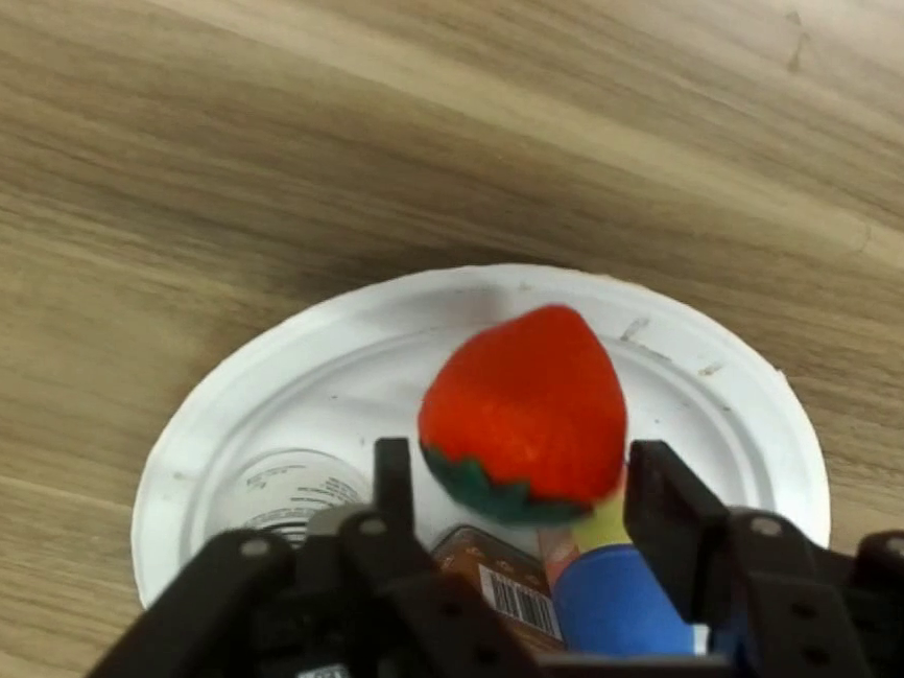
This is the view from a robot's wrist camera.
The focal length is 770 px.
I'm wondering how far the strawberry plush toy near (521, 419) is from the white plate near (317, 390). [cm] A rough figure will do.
9 cm
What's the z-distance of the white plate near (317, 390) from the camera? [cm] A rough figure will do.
23 cm
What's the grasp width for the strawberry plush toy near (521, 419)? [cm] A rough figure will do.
4 cm
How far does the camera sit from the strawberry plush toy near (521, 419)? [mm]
148 mm
